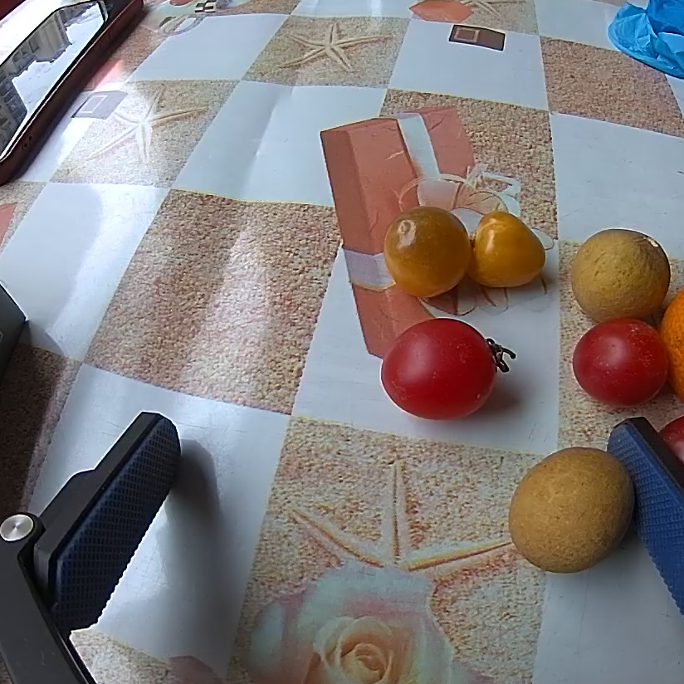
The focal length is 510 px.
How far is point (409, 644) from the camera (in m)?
0.087
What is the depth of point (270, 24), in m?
0.236
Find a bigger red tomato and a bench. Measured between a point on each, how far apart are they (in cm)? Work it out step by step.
Bigger red tomato: at (441, 370), depth: about 10.5 cm
Bench: at (237, 287), depth: about 14.1 cm
Difference in the image plane: about 5.6 cm
Depth difference = 14.1 - 10.5 = 3.6 cm
Straight-line distance = sqrt(difference in the image plane^2 + depth difference^2) = sqrt(5.6^2 + 3.6^2) = 6.7 cm
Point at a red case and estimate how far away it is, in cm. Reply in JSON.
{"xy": [34, 92], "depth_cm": 19.7}
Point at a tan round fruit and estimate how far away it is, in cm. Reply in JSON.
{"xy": [569, 509], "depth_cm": 8.6}
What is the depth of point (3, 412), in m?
0.114
